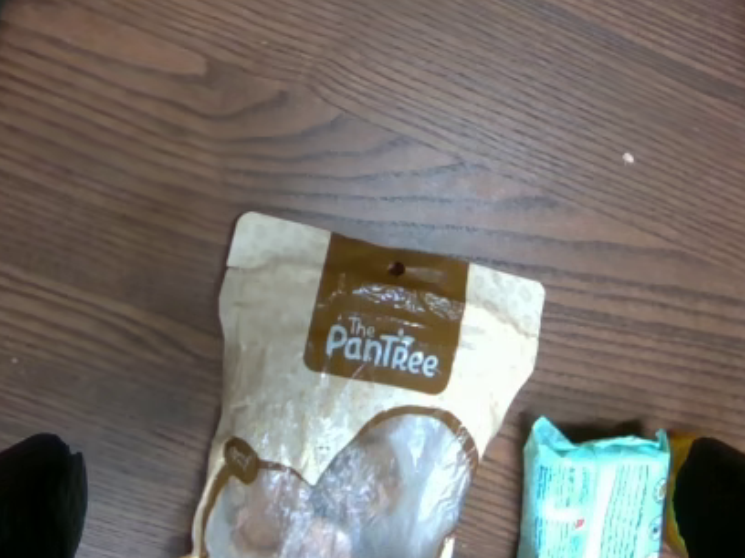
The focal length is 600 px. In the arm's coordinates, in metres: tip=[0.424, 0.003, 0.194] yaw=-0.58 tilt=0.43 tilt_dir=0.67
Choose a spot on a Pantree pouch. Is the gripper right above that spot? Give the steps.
Pantree pouch: pixel (382, 336)
Going straight down, the gripper lands at: (304, 318)
Error right in the image ≈ 0.035 m
Error up in the image ≈ -0.008 m
Image right, in the arm's axes = (cos(yaw), sin(yaw)) = (cos(-0.58), sin(-0.58)) = (0.836, -0.548)
Image up, in the arm's axes = (-sin(yaw), cos(yaw)) = (0.548, 0.836)
Move = error right × image right + error up × image up = 0.035 × (0.836, -0.548) + (-0.008) × (0.548, 0.836) = (0.025, -0.026) m
New position = tip + move = (0.424, 0.003) + (0.025, -0.026) = (0.449, -0.023) m
Distance to move = √(0.025² + (-0.026)²) = 0.036 m
Lined up (within 0.02 m)? 0.036 ≥ 0.02, so no
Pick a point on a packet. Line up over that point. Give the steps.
Packet: pixel (598, 482)
Going straight down, the gripper lands at: (304, 318)
Error right in the image ≈ 0.143 m
Error up in the image ≈ -0.082 m
Image right, in the arm's axes = (cos(yaw), sin(yaw)) = (cos(-0.58), sin(-0.58)) = (0.836, -0.548)
Image up, in the arm's axes = (-sin(yaw), cos(yaw)) = (0.548, 0.836)
Move = error right × image right + error up × image up = 0.143 × (0.836, -0.548) + (-0.082) × (0.548, 0.836) = (0.075, -0.147) m
New position = tip + move = (0.424, 0.003) + (0.075, -0.147) = (0.499, -0.144) m
Distance to move = √(0.075² + (-0.147)²) = 0.165 m
Lined up before moving (within 0.02 m)? 0.165 ≥ 0.02, so no
